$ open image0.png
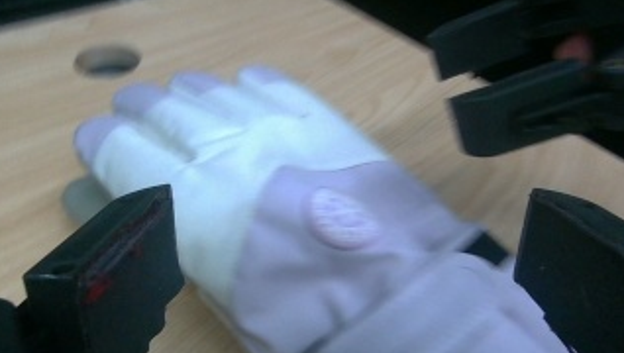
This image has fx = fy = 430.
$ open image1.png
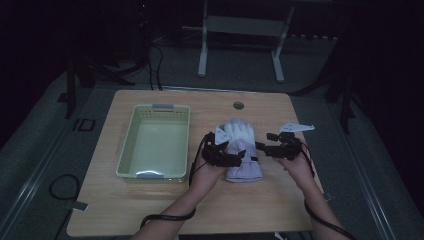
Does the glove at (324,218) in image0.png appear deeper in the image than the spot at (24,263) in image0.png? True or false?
False

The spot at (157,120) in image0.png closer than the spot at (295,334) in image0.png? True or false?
False

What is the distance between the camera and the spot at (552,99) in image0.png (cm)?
13.3cm

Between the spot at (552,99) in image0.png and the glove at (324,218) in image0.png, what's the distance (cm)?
8.3cm

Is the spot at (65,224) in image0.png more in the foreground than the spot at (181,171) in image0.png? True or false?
False

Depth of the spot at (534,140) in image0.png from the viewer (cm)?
14.0cm

